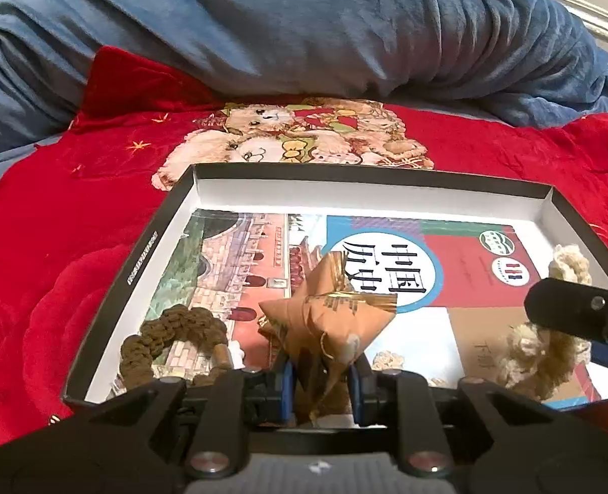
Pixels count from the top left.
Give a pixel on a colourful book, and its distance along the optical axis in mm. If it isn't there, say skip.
(471, 266), 248 mm
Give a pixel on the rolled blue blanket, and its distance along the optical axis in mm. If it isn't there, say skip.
(300, 24), 452 mm
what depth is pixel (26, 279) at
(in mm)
222 mm.
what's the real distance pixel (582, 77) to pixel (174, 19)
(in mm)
722 mm.
